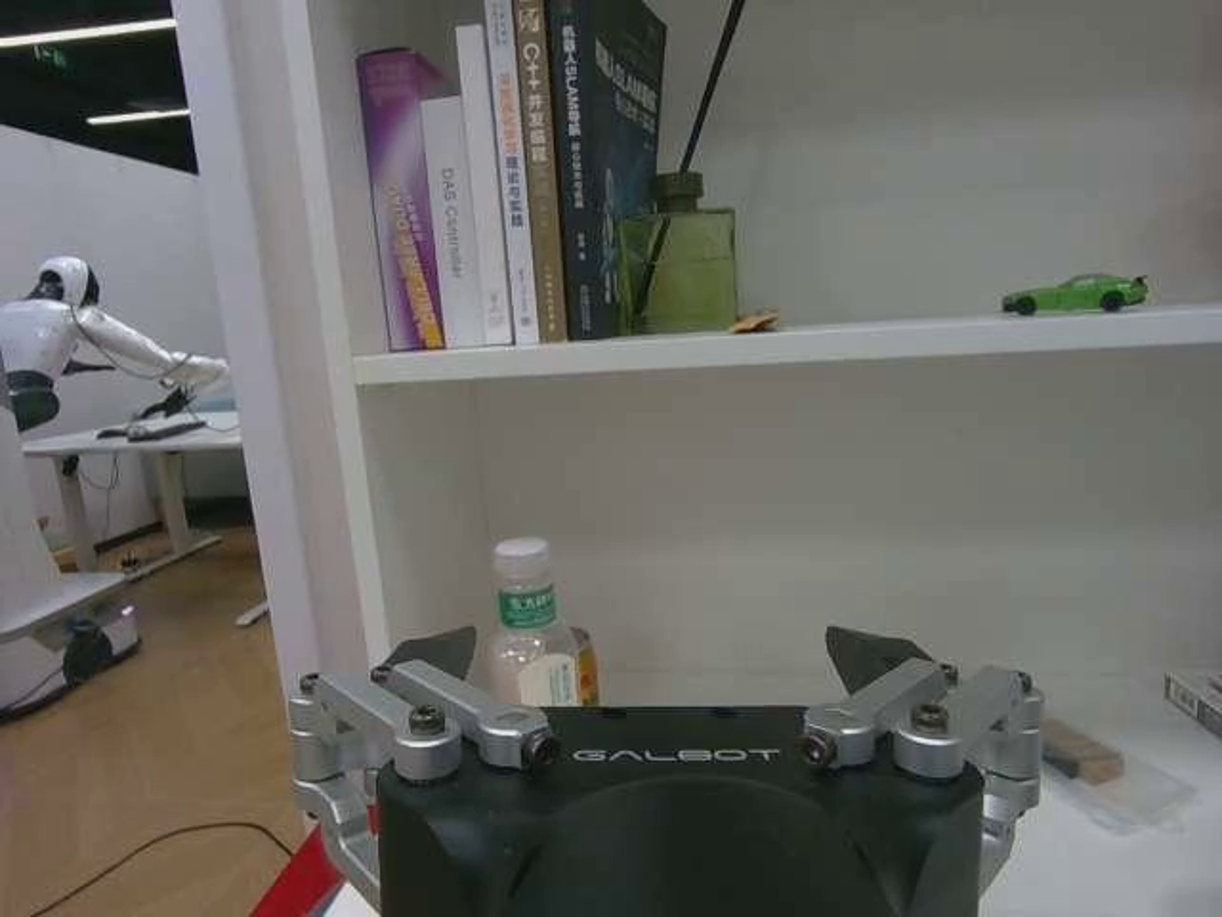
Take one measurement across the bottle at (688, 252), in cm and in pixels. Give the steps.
Physical size ≈ 8.5 cm
Edge pixels: (621, 254), (734, 251)
Size in the image = √((734 - 621)² + (254 - 251)²) = 113 px
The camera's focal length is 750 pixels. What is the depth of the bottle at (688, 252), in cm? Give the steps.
Distance = focal length × physical size / size in the image = 750 × 8.5 / 113 = 56.4 cm
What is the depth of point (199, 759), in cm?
203.9
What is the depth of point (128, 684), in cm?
249.5
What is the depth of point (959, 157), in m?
0.636
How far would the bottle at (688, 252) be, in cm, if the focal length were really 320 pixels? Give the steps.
Distance = focal length × physical size / size in the image = 320 × 8.5 / 113 = 24.1 cm
